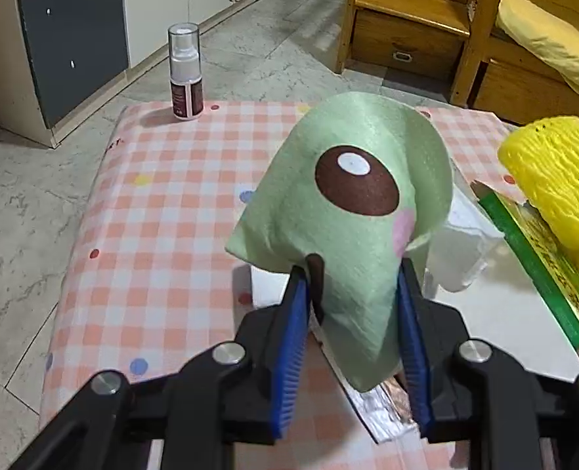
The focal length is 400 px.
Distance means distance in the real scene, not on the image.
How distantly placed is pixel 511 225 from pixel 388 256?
16.4cm

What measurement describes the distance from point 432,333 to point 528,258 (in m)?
0.18

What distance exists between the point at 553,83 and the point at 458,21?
397 mm

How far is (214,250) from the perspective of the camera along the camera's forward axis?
11.43 inches

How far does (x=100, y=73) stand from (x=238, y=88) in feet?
1.50

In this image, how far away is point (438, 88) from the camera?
1356mm

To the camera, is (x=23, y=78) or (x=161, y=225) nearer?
(x=161, y=225)

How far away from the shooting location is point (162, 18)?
122.0 centimetres

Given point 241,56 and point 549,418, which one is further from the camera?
point 241,56

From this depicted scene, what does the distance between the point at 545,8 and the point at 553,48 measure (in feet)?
1.68

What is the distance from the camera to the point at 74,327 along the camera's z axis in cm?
24.3

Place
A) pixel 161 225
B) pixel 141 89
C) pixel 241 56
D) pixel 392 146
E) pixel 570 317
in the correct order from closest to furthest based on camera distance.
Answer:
pixel 392 146
pixel 570 317
pixel 161 225
pixel 141 89
pixel 241 56

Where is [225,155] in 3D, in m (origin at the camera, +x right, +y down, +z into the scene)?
(-0.059, -0.072, 0.361)

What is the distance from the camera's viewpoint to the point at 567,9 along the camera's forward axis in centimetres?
143.3

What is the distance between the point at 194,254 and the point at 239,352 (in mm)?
213

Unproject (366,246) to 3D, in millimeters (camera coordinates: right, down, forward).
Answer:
(22, 3, 112)

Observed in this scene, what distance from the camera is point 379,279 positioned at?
10.9 cm

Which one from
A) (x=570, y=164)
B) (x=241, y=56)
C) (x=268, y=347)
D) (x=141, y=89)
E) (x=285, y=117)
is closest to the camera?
(x=268, y=347)

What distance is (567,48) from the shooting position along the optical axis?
96.0 centimetres

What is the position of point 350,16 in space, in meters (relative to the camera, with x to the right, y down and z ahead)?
(0.190, -0.734, 1.211)

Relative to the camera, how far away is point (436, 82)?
4.524ft

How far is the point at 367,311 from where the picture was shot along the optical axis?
0.11 metres
